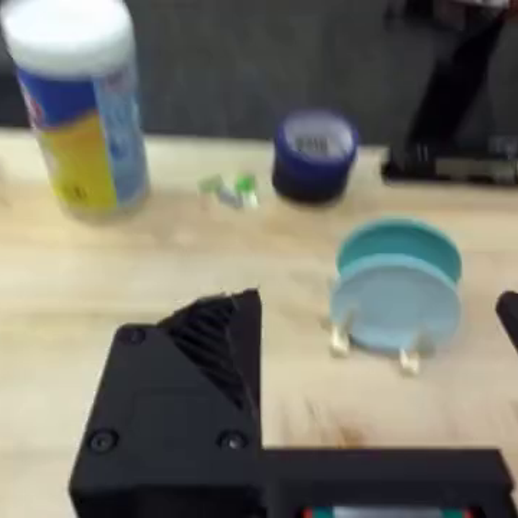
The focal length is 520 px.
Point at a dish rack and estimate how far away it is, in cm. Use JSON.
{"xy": [374, 341], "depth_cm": 50.7}
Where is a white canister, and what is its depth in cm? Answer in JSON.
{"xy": [76, 98], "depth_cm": 46.3}
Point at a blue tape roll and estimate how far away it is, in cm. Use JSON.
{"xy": [312, 154], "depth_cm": 58.4}
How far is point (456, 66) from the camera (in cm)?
148.0
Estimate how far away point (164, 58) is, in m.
2.40
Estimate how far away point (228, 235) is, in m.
0.59
